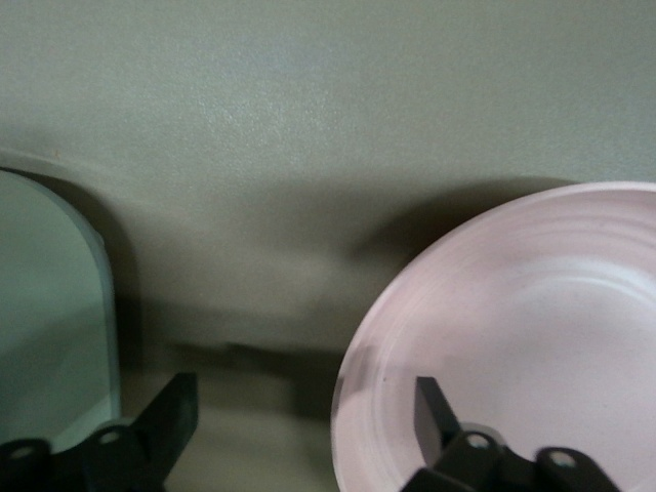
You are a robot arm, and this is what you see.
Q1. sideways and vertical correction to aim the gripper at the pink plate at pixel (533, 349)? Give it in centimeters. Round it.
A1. 10 right, then 2 up

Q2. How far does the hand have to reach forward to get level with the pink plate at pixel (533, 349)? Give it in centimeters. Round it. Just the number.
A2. 1

